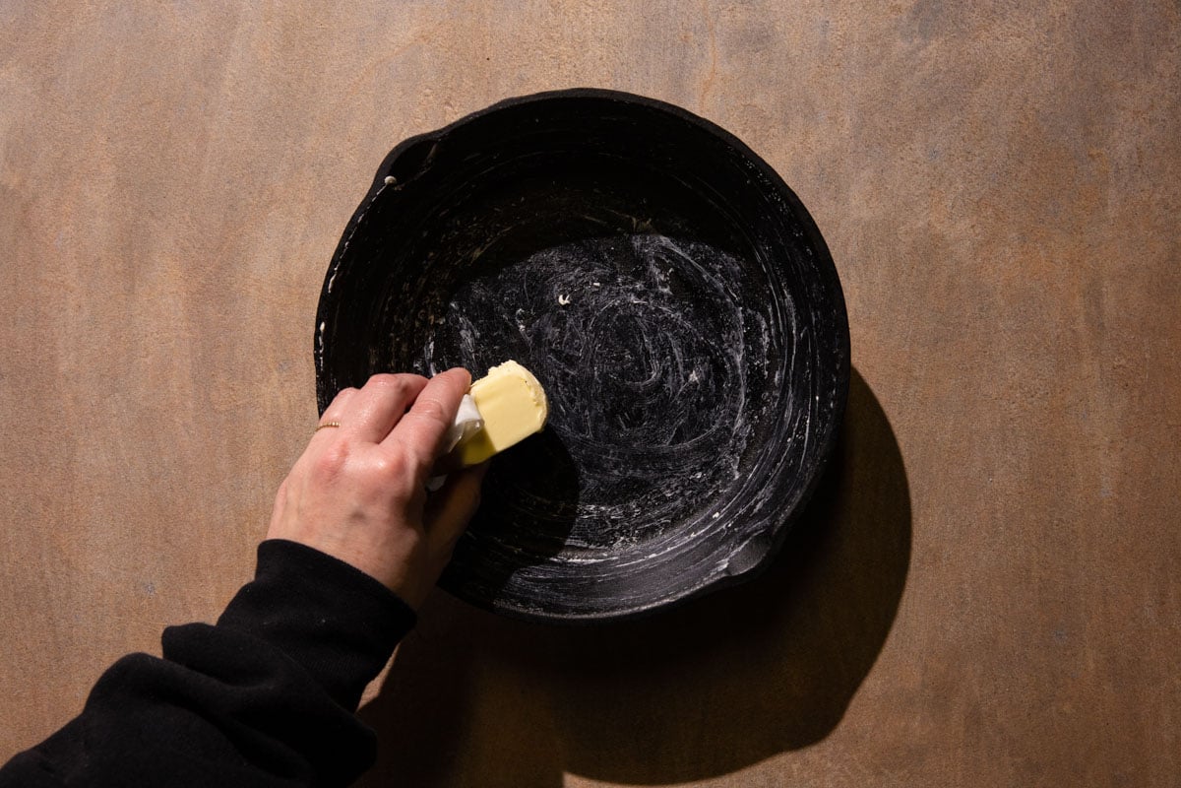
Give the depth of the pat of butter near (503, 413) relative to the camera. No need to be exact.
49 cm
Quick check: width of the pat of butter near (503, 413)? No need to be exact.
3 cm
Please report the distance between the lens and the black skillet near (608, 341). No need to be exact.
53 cm
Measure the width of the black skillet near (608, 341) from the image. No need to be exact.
26 cm
